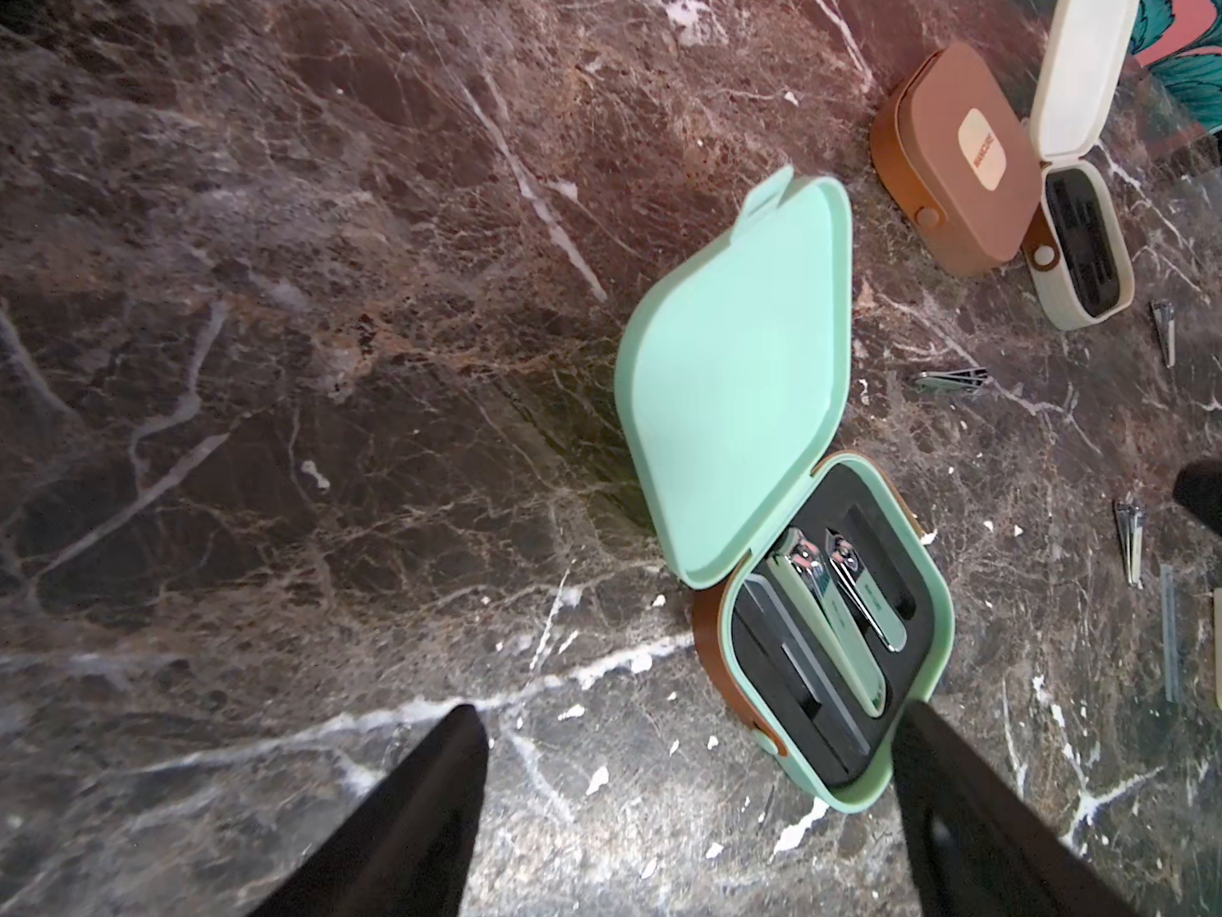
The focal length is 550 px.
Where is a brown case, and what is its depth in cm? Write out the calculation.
Pixel: (964, 194)
Opposite edges: (909, 79), (1012, 257)
Apparent size = √((1012 − 909)² + (257 − 79)²) = 206 px
Physical size ≈ 11.0 cm
Depth = focal length × physical size ÷ apparent size = 550 × 11.0 ÷ 206 = 29.4 cm
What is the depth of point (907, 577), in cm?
25.5
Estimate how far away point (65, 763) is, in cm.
12.5
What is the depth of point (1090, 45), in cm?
35.5
